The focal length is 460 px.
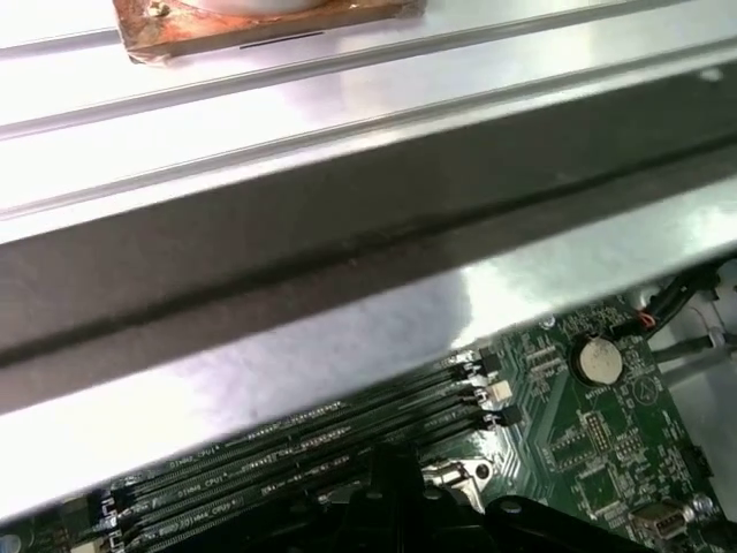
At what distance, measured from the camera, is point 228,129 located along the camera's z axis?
0.22 meters

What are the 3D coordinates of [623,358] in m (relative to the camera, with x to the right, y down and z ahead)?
(0.116, 0.034, 0.205)

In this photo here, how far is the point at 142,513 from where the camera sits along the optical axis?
0.16 m

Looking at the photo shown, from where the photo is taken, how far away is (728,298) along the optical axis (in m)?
0.23

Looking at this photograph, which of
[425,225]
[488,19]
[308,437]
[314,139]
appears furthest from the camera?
[488,19]

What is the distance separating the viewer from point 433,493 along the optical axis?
10.9cm

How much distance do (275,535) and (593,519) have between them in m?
0.16

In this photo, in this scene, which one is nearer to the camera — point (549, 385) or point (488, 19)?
point (549, 385)

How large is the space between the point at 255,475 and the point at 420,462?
0.210 feet

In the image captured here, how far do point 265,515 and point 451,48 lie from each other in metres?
0.25

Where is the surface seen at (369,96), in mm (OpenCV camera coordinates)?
(1, -97, 238)

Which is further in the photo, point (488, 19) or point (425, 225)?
point (488, 19)

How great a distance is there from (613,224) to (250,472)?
0.533ft

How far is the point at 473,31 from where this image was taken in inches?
10.09

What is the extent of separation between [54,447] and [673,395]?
0.854ft

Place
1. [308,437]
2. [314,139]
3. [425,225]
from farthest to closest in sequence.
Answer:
1. [314,139]
2. [308,437]
3. [425,225]

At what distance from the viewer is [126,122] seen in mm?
214

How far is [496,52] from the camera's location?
0.26 m

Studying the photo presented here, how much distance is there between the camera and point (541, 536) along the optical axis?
0.293 feet

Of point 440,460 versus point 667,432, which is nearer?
point 440,460

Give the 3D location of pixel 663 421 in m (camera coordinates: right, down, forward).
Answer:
(0.133, 0.062, 0.202)

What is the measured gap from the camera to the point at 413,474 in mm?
116

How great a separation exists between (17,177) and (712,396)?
0.34 m
